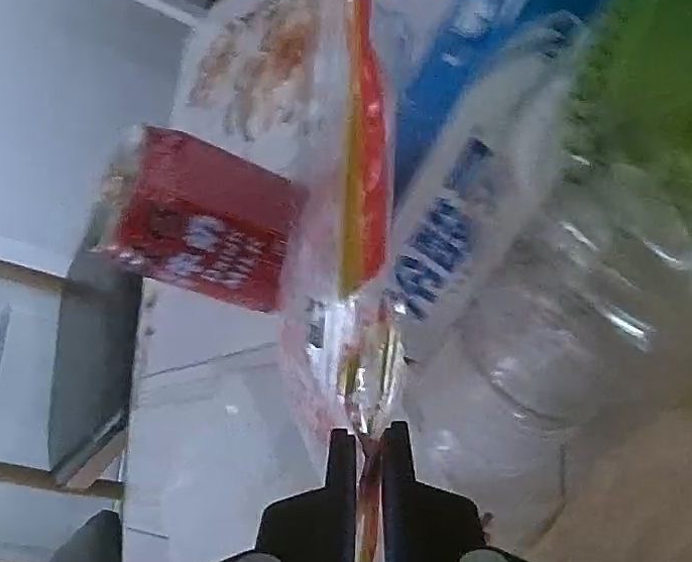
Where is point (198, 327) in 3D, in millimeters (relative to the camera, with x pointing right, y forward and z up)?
(-83, 342, -26)

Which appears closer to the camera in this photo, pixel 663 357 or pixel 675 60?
pixel 675 60

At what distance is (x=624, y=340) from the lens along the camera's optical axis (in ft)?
0.355

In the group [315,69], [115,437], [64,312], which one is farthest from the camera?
[64,312]

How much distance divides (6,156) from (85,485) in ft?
3.033

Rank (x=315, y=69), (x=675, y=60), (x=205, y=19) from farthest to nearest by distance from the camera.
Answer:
(x=205, y=19), (x=315, y=69), (x=675, y=60)

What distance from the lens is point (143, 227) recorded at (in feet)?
0.818

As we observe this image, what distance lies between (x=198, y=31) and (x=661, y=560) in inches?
23.25

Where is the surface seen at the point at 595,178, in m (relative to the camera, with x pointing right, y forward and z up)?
(0.040, 0.093, 0.017)

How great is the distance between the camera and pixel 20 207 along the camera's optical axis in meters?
1.353

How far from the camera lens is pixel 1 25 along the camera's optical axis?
4.321 feet

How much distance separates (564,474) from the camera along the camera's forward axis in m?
0.146

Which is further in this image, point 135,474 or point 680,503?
point 135,474

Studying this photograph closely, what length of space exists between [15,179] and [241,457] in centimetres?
136.0

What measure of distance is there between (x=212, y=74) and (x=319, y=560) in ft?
1.510

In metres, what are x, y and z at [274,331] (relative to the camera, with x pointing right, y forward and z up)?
(-0.032, 0.275, -0.022)

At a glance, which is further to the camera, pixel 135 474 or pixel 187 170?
pixel 135 474

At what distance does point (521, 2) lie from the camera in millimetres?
137

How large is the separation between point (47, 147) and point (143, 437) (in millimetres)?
1281

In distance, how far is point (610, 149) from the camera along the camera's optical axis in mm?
90

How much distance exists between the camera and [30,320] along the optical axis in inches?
59.49

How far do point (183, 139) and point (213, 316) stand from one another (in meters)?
0.107

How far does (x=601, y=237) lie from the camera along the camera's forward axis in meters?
0.096
